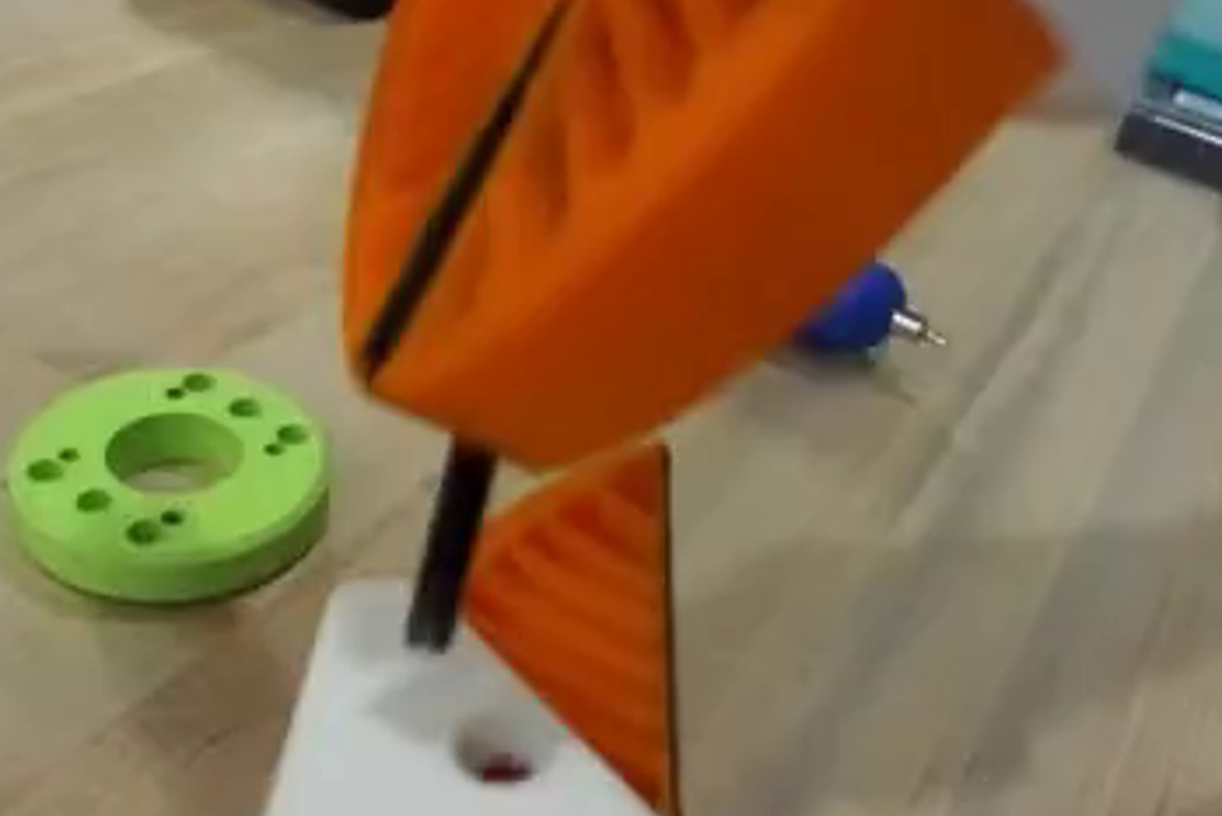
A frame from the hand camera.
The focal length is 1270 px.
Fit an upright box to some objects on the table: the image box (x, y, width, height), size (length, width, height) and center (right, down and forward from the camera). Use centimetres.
green round disc: [7, 371, 322, 231]; [8.4, 8.1, 2.1]; [-12.8, 2.5, 38.2] cm

